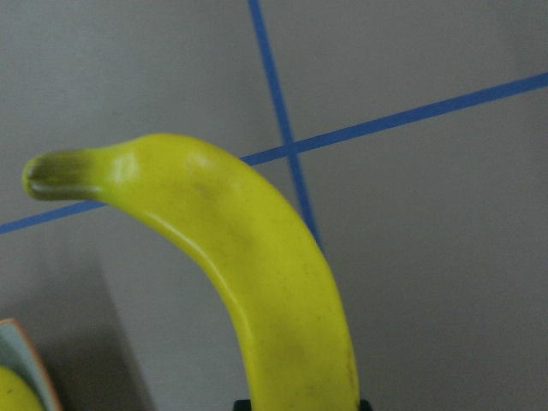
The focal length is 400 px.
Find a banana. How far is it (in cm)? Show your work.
Position in the image: (194, 193)
Edge pixels: (106, 146), (358, 390)
Apparent span = sqrt((358 - 106)^2 + (390 - 146)^2) = 351 px
Physical span ≈ 12.5 cm
Depth = focal length * physical span / apparent span = 400 * 12.5 / 351 = 14.2 cm
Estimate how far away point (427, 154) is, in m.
0.302
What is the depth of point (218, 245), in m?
0.132
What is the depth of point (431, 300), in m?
0.301
